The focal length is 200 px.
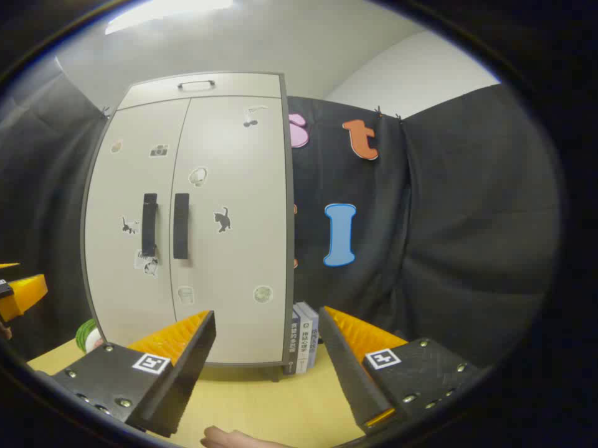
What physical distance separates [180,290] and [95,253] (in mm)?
277

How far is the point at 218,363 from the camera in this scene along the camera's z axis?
40.3cm

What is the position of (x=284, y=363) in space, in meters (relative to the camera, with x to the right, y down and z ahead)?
(-0.018, 0.466, 0.453)

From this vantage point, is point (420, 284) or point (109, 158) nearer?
point (109, 158)

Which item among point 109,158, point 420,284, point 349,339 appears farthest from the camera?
point 420,284

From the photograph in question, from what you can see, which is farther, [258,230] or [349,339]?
[258,230]

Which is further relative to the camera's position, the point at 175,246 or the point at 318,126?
the point at 318,126

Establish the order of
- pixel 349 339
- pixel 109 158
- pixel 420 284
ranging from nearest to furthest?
pixel 349 339
pixel 109 158
pixel 420 284

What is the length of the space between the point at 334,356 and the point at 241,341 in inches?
16.88

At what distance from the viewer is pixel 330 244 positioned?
3.140 ft

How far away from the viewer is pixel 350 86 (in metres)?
1.464

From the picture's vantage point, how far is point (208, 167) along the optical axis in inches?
15.82

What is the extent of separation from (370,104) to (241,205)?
148.0cm

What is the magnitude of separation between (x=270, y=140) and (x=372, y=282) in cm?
93.5

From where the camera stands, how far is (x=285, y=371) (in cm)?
52.9

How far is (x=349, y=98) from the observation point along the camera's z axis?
4.839ft

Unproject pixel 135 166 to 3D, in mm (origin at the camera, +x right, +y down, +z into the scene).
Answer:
(-404, -174, 359)

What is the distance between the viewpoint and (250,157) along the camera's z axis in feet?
1.402

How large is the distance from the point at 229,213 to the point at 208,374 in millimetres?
665

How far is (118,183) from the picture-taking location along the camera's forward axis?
1.142 feet

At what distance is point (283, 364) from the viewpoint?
452 mm

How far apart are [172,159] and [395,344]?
1.722ft

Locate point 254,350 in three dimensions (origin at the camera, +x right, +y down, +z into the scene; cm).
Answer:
(-10.3, 38.7, 42.5)
